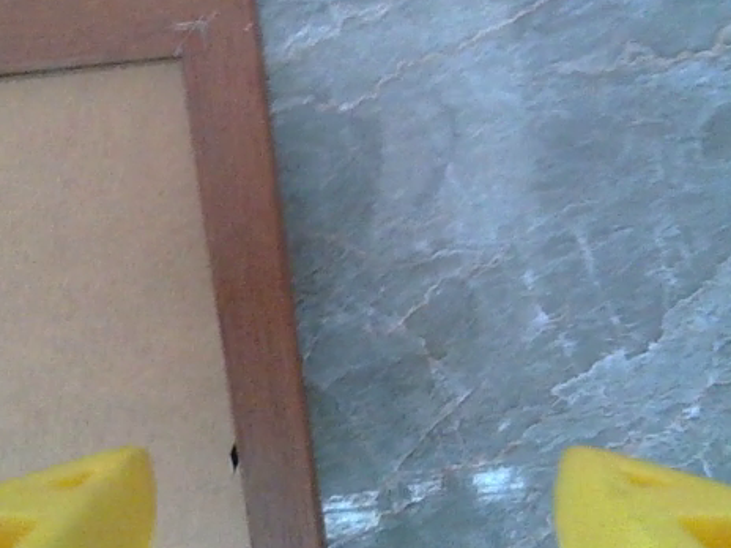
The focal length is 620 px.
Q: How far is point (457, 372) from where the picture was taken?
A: Point (457, 372) has a depth from the camera of 0.149m.
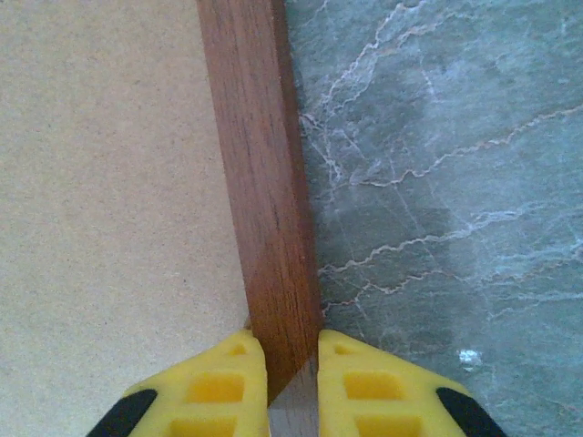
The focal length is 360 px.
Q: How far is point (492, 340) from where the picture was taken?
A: Point (492, 340) has a depth from the camera of 0.091m.
